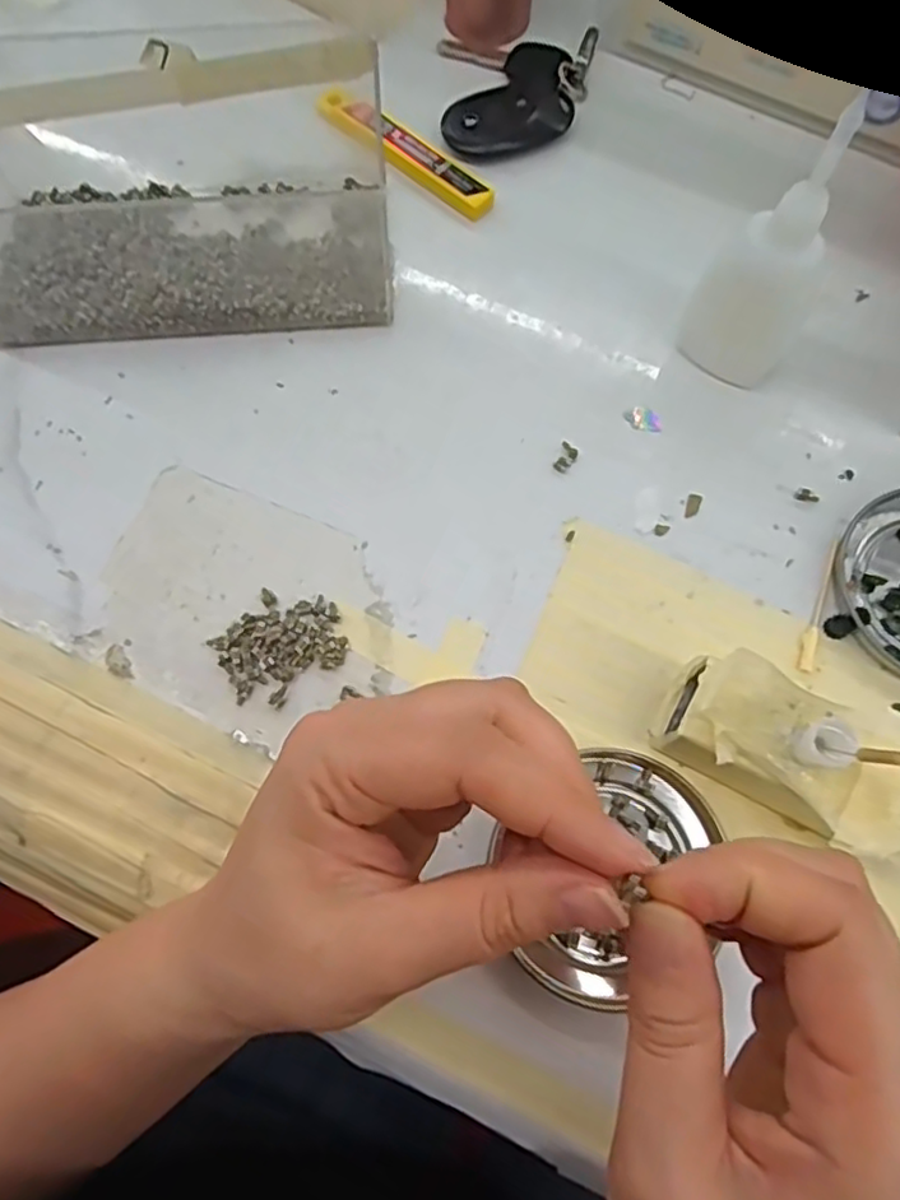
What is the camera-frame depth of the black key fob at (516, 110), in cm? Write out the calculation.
Edge pixels: (453, 154), (568, 53)
Actual span across the line of sight ≈ 7.4 cm
Span in the image = √((568 − 453)² + (154 − 53)²) = 153 px
Focal length ≈ 760 px
Depth = focal length × actual span ÷ span in the image = 760 × 7.4 ÷ 153 = 36.8 cm
